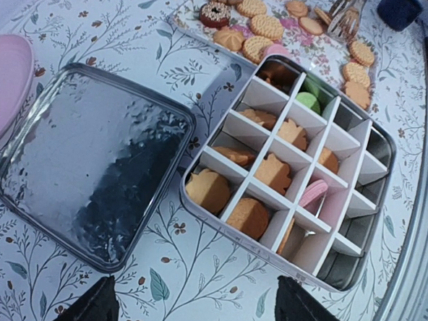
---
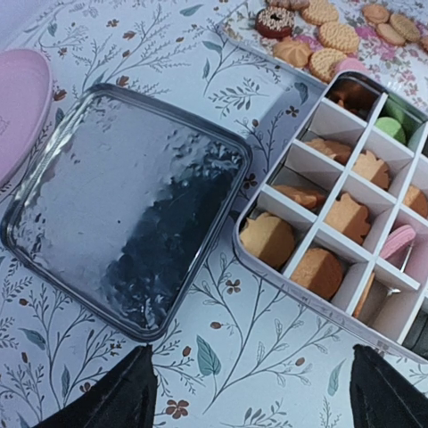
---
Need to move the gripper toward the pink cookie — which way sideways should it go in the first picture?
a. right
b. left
a.

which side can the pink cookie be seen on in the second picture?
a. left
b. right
b.

